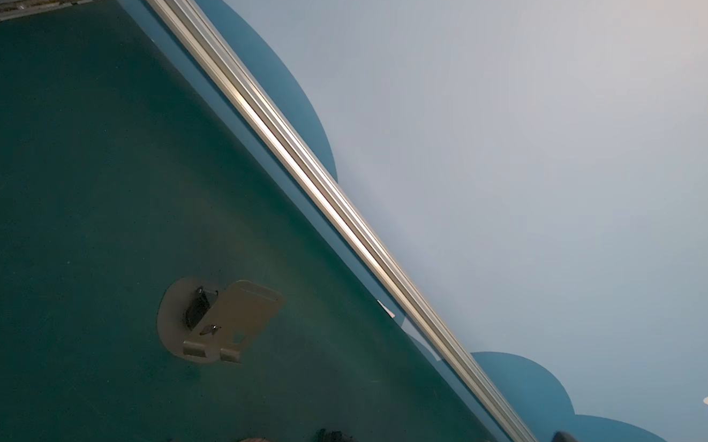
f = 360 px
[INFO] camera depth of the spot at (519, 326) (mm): 600
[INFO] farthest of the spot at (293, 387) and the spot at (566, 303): spot at (566, 303)
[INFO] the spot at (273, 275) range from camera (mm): 471
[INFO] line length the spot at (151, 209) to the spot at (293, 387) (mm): 245
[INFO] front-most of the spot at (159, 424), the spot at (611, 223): spot at (159, 424)
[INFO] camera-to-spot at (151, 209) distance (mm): 380
